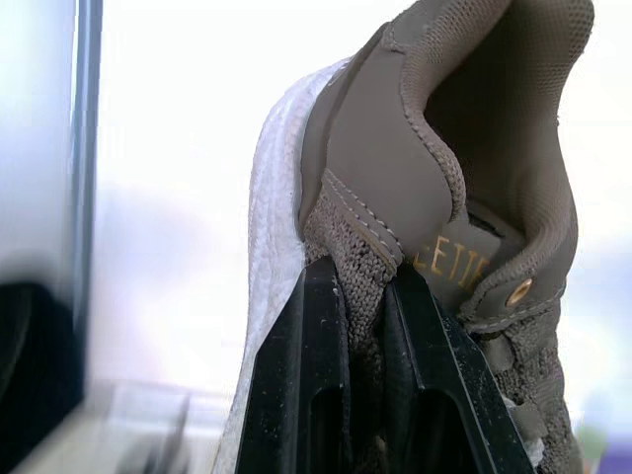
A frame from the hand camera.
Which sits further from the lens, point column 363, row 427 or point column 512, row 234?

point column 512, row 234

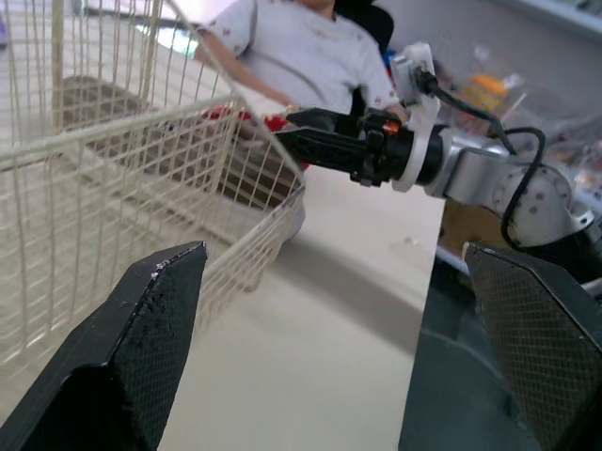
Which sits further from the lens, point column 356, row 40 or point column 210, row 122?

point column 356, row 40

